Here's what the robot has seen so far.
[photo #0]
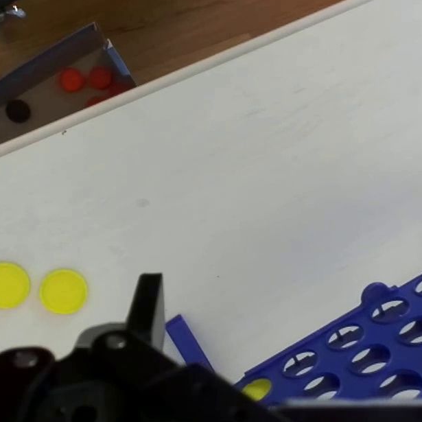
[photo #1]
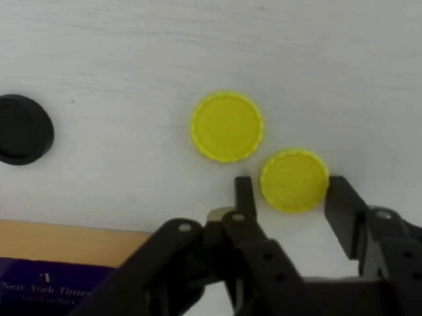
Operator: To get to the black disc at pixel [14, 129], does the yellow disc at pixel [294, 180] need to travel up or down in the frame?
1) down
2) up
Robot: 2)
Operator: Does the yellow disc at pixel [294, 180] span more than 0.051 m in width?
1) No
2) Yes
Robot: 1)
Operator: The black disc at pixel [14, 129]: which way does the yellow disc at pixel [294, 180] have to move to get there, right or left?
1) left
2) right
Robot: 1)
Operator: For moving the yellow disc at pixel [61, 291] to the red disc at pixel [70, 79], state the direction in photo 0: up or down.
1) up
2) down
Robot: 1)
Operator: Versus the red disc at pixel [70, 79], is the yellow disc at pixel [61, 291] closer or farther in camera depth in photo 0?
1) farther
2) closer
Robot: 2)
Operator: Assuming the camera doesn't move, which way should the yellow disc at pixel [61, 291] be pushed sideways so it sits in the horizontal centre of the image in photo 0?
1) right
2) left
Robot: 1)
